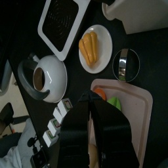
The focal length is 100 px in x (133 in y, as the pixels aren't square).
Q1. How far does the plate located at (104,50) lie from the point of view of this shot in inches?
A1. 11.6 in from the camera.

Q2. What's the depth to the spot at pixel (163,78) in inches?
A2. Roughly 9.0 in.

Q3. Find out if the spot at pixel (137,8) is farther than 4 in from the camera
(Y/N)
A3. Y

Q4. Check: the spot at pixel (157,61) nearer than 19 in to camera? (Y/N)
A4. Y

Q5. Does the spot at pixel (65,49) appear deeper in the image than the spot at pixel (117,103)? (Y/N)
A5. Y

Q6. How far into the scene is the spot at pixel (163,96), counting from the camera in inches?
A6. 9.0 in, roughly.

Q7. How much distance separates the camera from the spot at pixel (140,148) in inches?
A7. I'd say 10.0 in.

